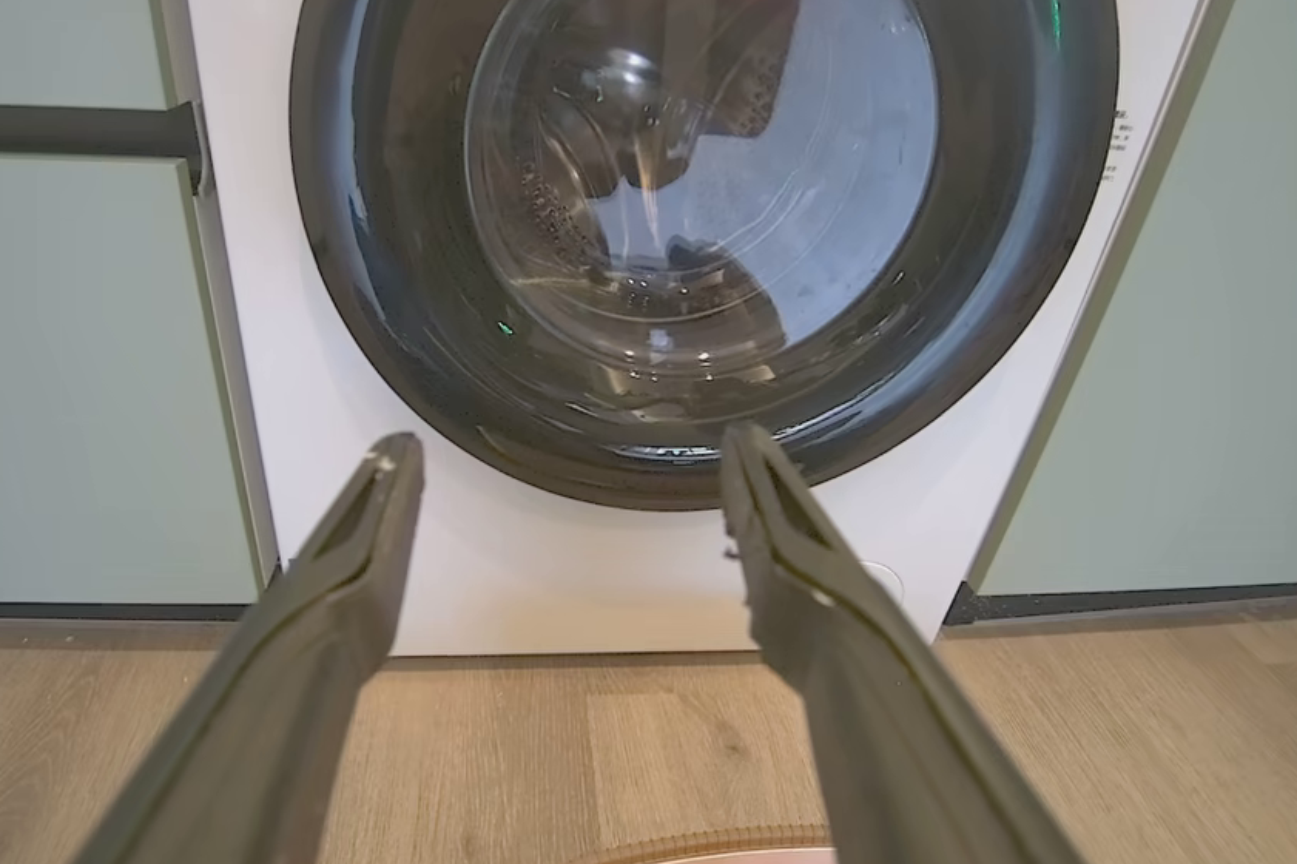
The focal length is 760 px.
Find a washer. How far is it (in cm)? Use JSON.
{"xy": [674, 87], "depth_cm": 47.3}
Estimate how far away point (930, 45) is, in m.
0.449
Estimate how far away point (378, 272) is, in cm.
46.8
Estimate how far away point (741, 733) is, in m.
0.667
